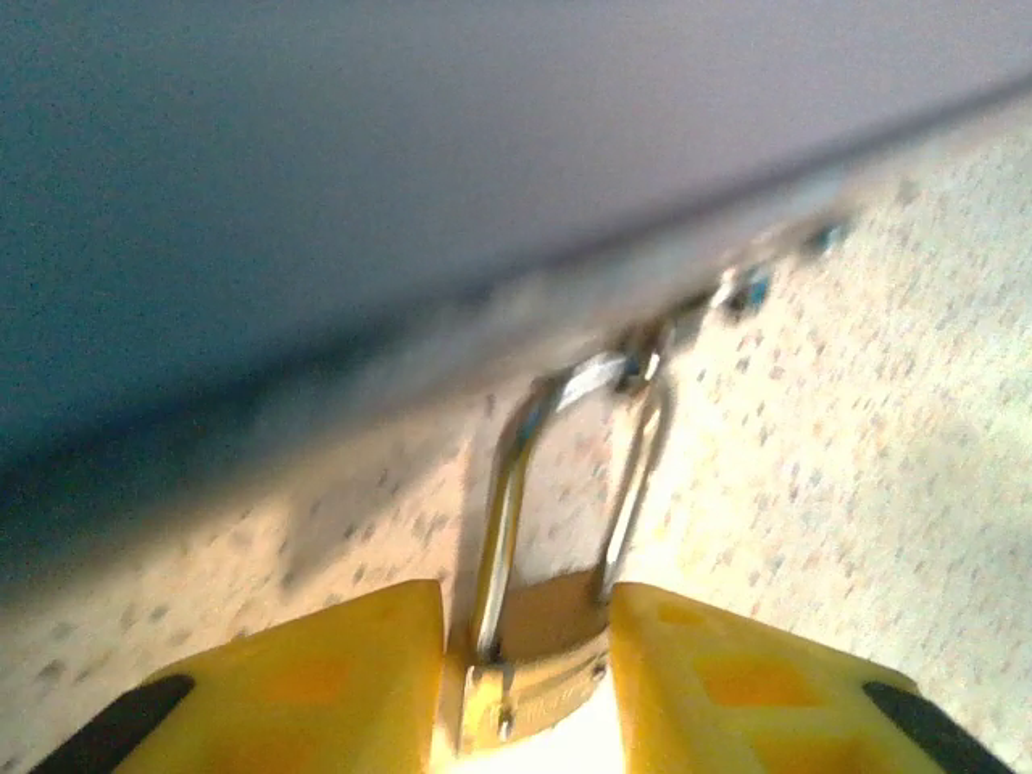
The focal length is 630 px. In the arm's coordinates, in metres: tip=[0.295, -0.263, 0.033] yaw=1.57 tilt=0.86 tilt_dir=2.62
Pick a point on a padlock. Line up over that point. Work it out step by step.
Padlock: at (528, 660)
Going straight down, the gripper lands at: (492, 609)
Error right in the image ≈ 0.003 m
Error up in the image ≈ -0.007 m
Image right, in the arm's axes = (cos(yaw), sin(yaw)) = (cos(1.57), sin(1.57)) = (0.001, 1.000)
Image up, in the arm's axes = (-sin(yaw), cos(yaw)) = (-1.000, 0.001)
Move = error right * image right + error up * image up = 0.003 * (0.001, 1.000) + (-0.007) * (-1.000, 0.001) = (0.007, 0.003) m
New position = tip + move = (0.295, -0.263) + (0.007, 0.003) = (0.302, -0.260) m
Length of the move = sqrt(0.007^2 + 0.003^2) = 0.008 m
Lined up to begin with (within 0.02 m)? 0.008 < 0.02, so yes
